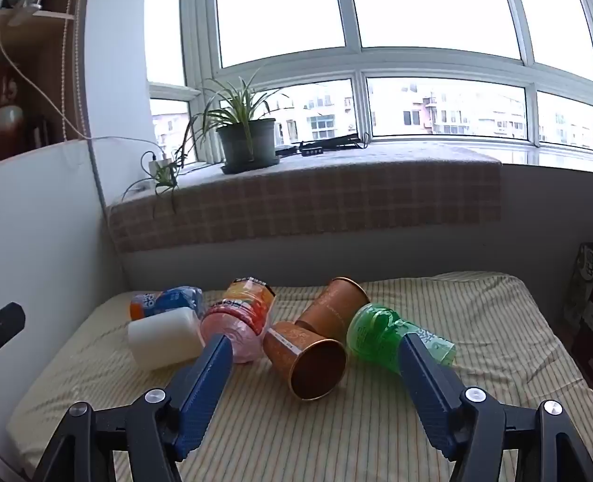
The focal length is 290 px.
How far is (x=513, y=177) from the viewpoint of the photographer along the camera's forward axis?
0.467m

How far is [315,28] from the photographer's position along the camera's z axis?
1064mm

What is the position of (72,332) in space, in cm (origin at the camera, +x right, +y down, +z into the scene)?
(-53.8, 20.2, 50.8)

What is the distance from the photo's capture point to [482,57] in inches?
37.13

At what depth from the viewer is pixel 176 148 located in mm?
1122

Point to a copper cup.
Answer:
(307, 358)

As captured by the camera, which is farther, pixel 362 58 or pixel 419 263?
pixel 362 58

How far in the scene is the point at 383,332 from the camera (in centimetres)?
28.7

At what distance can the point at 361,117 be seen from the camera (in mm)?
1204

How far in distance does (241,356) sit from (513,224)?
0.594m

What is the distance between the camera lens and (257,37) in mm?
1113

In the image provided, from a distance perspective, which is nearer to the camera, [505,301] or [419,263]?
[505,301]

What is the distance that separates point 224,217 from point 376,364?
1.423 feet

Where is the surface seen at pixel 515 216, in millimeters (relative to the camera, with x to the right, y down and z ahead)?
(470, -62, 492)

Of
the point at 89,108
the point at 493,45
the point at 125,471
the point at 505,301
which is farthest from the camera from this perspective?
the point at 493,45

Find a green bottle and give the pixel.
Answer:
(393, 336)

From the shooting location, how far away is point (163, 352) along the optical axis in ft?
1.087

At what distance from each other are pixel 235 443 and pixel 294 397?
0.282 ft

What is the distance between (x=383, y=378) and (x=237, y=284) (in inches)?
9.02
